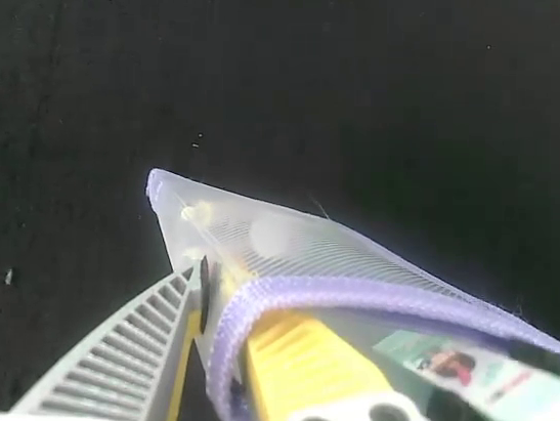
From where the picture was taken, pixel (x=48, y=300) is about twenty-eight centimetres away.
The nearer to the camera, of pixel (x=30, y=316) and pixel (x=374, y=182), is pixel (x=30, y=316).
The camera is separated from pixel (x=114, y=66) by thirty centimetres.
The distance from the camera to pixel (x=455, y=190) comes out to thirty-five centimetres.
Measured from the camera, pixel (x=265, y=70) is thirty-three centimetres away.
In camera coordinates, pixel (x=504, y=255) has a depth of thirty-five centimetres.
The distance separating pixel (x=374, y=182) and pixel (x=504, y=255) is roughly eleven centimetres.
